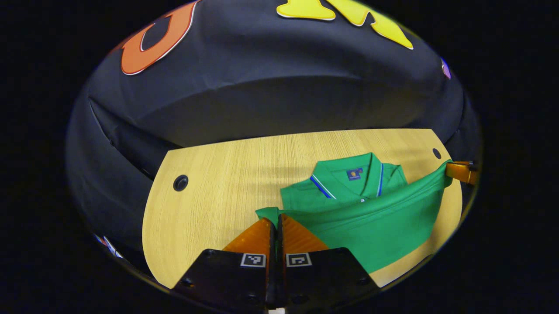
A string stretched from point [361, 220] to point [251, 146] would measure 32.0 cm.
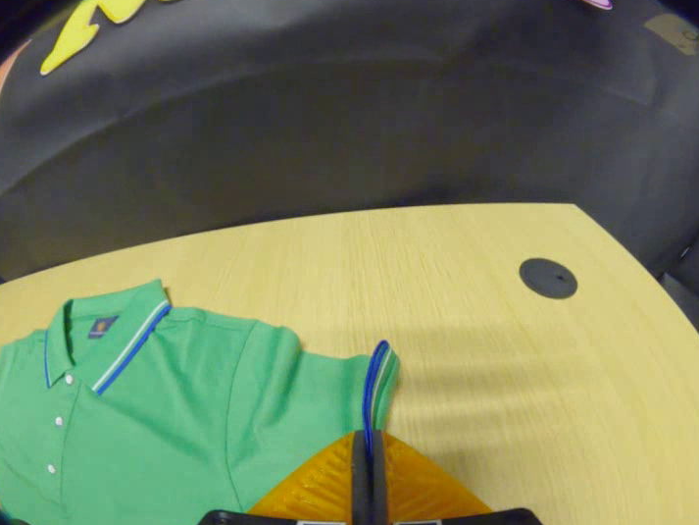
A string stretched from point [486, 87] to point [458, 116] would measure 5.1 cm.
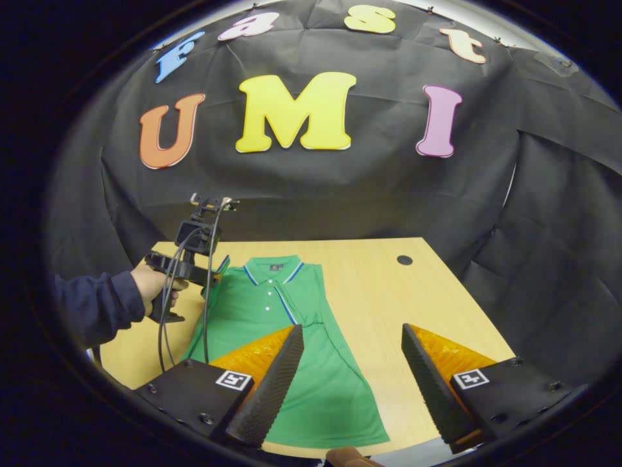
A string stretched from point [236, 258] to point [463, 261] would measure 99.2 cm.
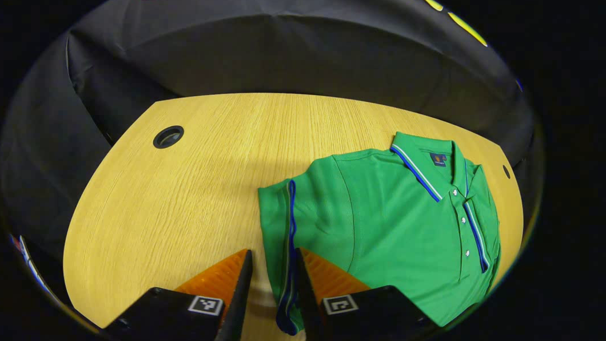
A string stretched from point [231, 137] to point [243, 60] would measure 16.7 cm.
